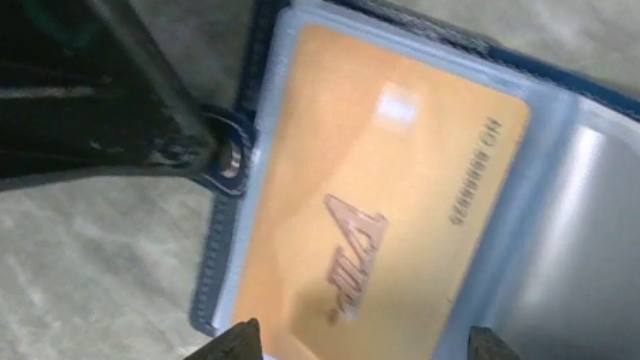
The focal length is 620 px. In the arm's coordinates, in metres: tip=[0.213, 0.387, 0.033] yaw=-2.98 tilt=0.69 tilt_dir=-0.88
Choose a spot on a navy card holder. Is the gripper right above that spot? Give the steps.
Navy card holder: pixel (261, 9)
Where the gripper would land: (371, 328)
Gap right in the picture ≈ -0.031 m
Gap up in the picture ≈ 0.076 m
Picture right, in the arm's axes = (cos(yaw), sin(yaw)) = (cos(-2.98), sin(-2.98)) = (-0.987, -0.161)
Picture up, in the arm's axes = (-sin(yaw), cos(yaw)) = (0.161, -0.987)
Move = gap right · picture right + gap up · picture up = -0.031 · (-0.987, -0.161) + 0.076 · (0.161, -0.987) = (0.043, -0.070) m
Goal = tip + move = (0.213, 0.387) + (0.043, -0.070) = (0.256, 0.317) m
Length of the move = √(0.043² + (-0.070)²) = 0.082 m
Lined up (within 0.02 m)? 0.082 ≥ 0.02, so no
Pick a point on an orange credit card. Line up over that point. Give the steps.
Orange credit card: pixel (374, 237)
Where the gripper would land: (371, 328)
Gap right in the picture ≈ 0.001 m
Gap up in the picture ≈ 0.024 m
Picture right, in the arm's axes = (cos(yaw), sin(yaw)) = (cos(-2.98), sin(-2.98)) = (-0.987, -0.161)
Picture up, in the arm's axes = (-sin(yaw), cos(yaw)) = (0.161, -0.987)
Move = gap right · picture right + gap up · picture up = 0.001 · (-0.987, -0.161) + 0.024 · (0.161, -0.987) = (0.003, -0.024) m
Goal = tip + move = (0.213, 0.387) + (0.003, -0.024) = (0.216, 0.363) m
Length of the move = √(0.003² + (-0.024)²) = 0.024 m
Already lined up (within 0.02 m)? 0.024 ≥ 0.02, so no
